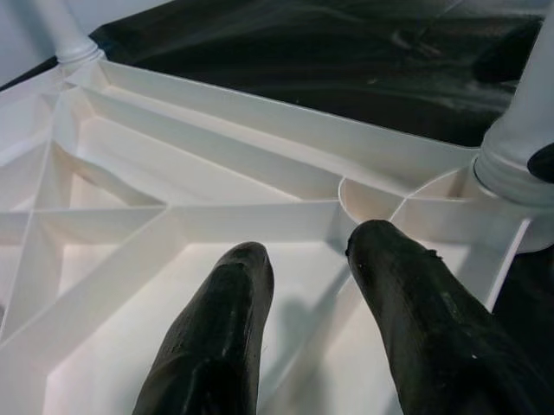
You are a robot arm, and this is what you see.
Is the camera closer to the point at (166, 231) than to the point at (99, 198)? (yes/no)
yes

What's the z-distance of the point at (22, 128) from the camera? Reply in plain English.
I'd estimate 31.0 centimetres.

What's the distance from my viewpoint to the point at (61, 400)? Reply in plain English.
Roughly 14.4 centimetres from the viewpoint.

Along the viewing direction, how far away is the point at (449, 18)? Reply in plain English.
Somewhere near 37.1 centimetres.

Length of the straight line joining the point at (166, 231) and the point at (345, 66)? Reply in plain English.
Around 24.7 centimetres, point to point.

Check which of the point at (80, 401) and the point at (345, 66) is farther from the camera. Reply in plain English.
Farther: the point at (345, 66)

